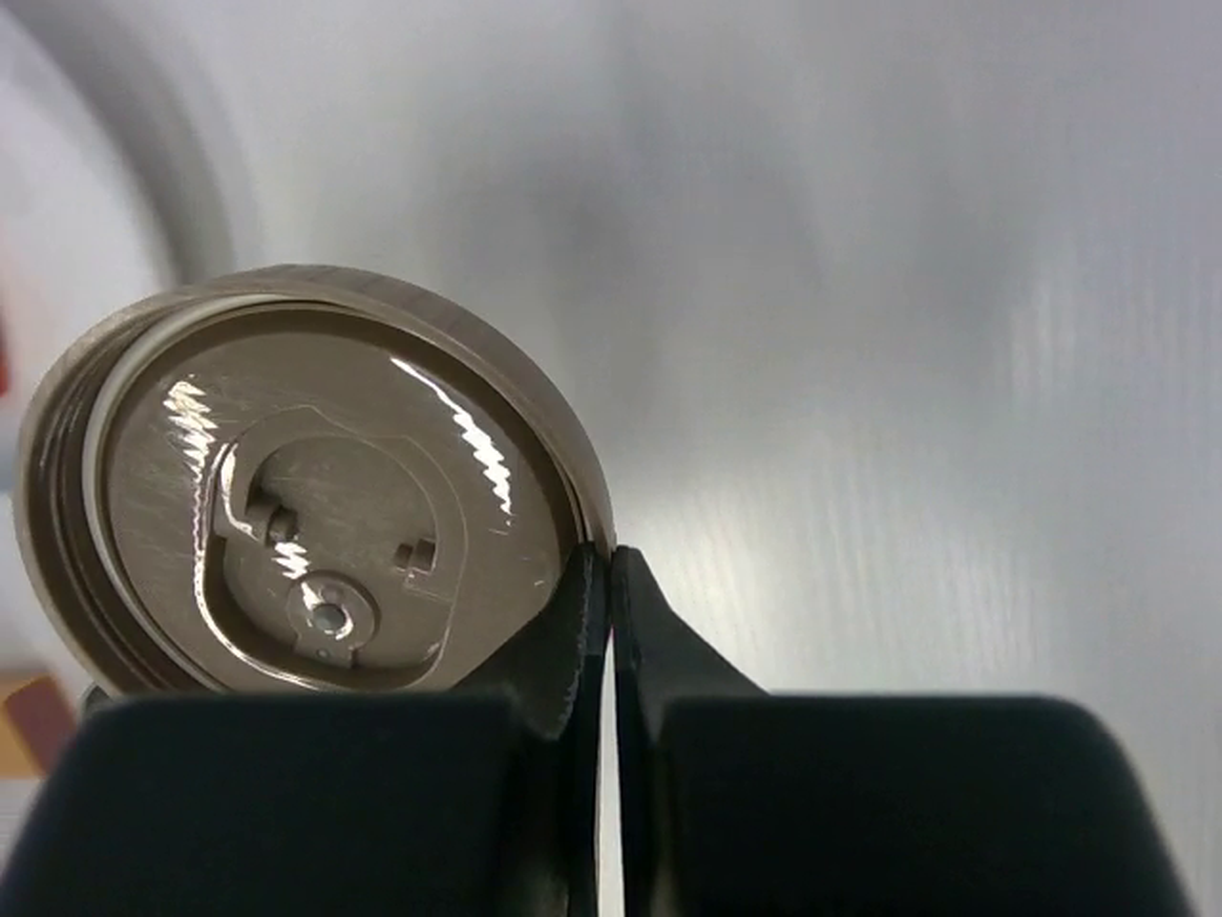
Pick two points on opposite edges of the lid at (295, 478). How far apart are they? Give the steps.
True size ≈ 11.4 cm
Edge pixels: (23, 480), (600, 476)
Apparent size = √((600 - 23)² + (480 - 476)²) = 577 px
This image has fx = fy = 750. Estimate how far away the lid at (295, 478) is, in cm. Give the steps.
Distance = focal length · true size / apparent size = 750 · 11.4 / 577 = 14.8 cm
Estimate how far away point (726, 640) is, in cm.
22.8
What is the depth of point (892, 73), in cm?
16.3
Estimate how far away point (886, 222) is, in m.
0.173
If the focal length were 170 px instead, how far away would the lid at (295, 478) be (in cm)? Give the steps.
Distance = focal length · true size / apparent size = 170 · 11.4 / 577 = 3.4 cm
